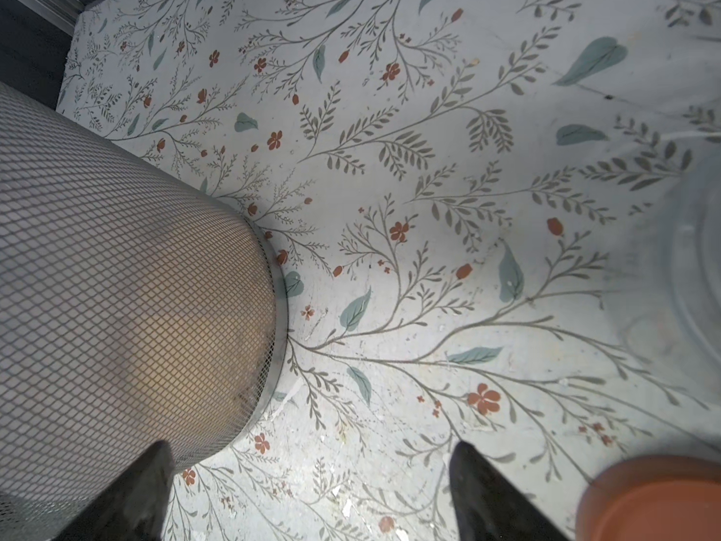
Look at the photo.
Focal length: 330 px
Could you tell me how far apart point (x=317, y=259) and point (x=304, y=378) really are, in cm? 8.4
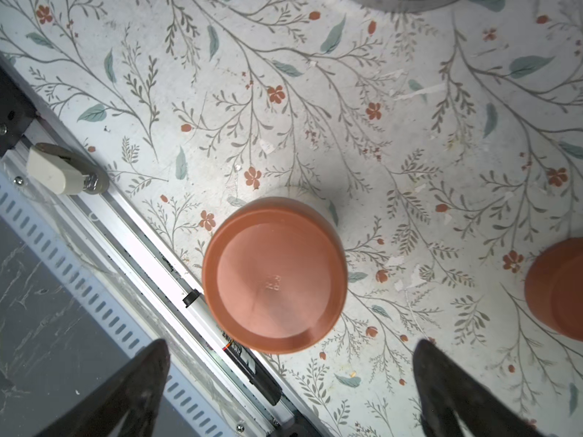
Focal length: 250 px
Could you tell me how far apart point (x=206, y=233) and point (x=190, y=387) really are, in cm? 17.5
